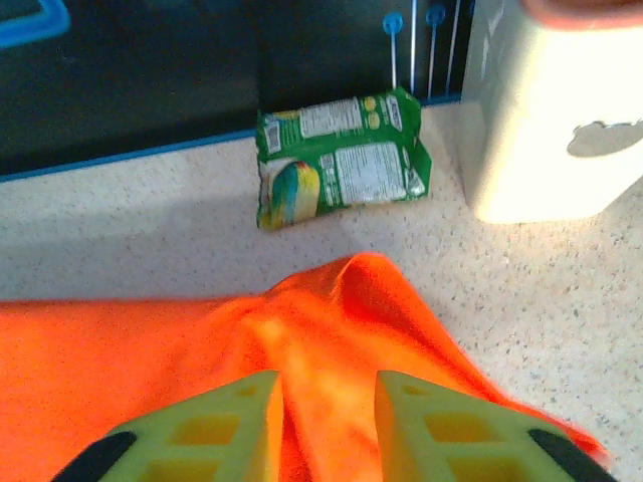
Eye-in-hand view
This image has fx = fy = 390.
### quick q: the point at (610, 300) under 0.4m from the cam? True or false?
True

### What is the true 3D distance from the point at (46, 281) to the point at (624, 118), in metres? Round it.
0.50m

### Distance from camera to the point at (9, 230): does it exceed 0.2m? True or false?
True

### Would the point at (46, 281) be farther from the viewpoint than the point at (486, 428)? True or false?
True

### distance camera the point at (624, 118)
Use metres. Round it.
0.21m

### From where this photo was taken, how far away is the point at (275, 408), in metres? Round it.
0.08m

### distance camera the point at (538, 214)
Use metres. Round it.
0.32m

